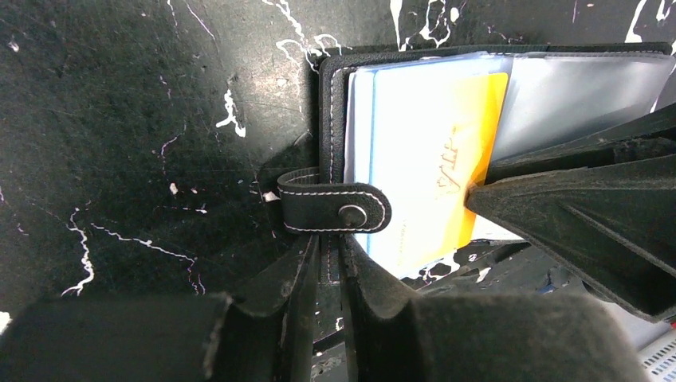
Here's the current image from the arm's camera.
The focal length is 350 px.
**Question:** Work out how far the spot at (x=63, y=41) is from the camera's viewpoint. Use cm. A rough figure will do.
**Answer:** About 9 cm

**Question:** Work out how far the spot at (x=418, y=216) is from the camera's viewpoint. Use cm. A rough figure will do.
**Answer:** About 15 cm

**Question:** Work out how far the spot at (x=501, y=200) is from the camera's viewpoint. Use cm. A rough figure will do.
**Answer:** About 15 cm

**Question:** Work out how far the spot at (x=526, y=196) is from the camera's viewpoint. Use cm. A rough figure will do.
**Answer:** About 14 cm

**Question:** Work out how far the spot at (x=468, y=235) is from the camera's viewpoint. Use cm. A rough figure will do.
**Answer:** About 18 cm

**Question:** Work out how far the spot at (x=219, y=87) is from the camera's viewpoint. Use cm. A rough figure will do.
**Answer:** About 11 cm

